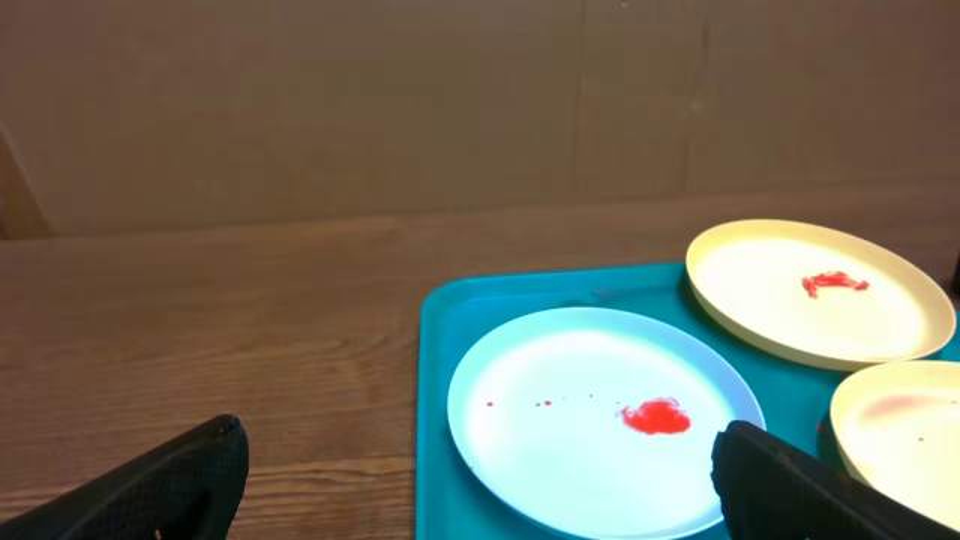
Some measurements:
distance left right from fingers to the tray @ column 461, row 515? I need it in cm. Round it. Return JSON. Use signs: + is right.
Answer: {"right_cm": -1}
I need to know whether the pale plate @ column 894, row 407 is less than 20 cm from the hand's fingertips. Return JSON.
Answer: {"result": false}
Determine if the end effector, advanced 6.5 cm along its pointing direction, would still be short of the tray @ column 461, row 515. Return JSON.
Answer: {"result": true}
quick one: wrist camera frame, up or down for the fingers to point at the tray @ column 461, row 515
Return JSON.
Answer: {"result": "down"}
